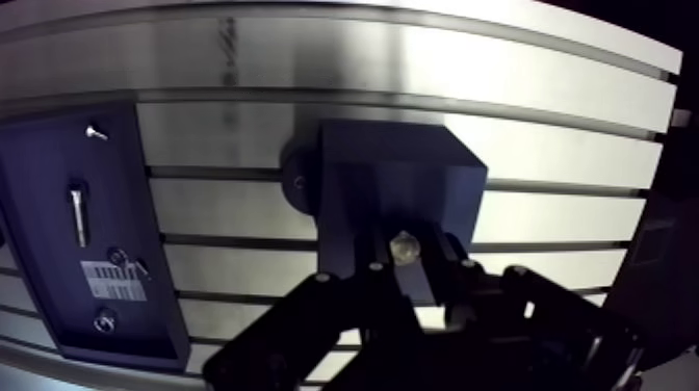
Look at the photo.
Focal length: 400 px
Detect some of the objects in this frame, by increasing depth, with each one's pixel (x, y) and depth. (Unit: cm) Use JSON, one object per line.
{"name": "dark blue box", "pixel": [373, 173], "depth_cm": 17.0}
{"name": "silver metal bolt", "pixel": [77, 198], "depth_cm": 22.3}
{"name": "dark blue tray", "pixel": [78, 222], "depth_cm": 23.3}
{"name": "silver metal bolt", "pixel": [118, 257], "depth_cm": 25.5}
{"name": "silver metal bolt", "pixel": [105, 321], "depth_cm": 27.5}

